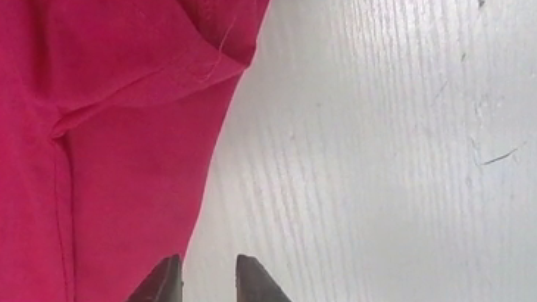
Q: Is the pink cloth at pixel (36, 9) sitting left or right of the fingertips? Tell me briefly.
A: The pink cloth is positioned to the gripper's left.
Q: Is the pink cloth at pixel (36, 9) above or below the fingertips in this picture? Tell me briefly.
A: In the picture, the pink cloth at pixel (36, 9) is above the fingertips.
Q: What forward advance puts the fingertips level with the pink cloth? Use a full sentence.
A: Along the gripper's pointing direction, the pink cloth lies ahead of the fingertips by 10.6 centimeters.
